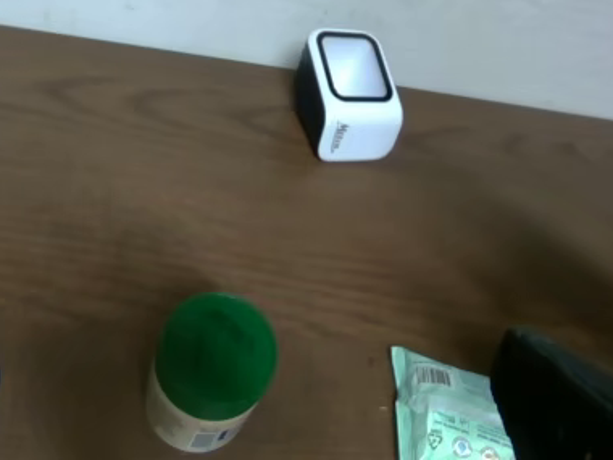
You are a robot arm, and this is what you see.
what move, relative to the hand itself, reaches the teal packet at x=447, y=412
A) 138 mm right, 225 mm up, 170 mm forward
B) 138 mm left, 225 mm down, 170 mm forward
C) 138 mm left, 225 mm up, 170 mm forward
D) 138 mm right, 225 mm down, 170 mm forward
D) 138 mm right, 225 mm down, 170 mm forward
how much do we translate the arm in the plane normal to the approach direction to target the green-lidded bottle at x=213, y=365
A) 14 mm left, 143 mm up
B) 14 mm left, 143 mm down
B) 14 mm left, 143 mm down
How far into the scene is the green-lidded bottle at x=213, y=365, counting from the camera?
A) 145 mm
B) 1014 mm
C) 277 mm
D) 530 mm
C) 277 mm
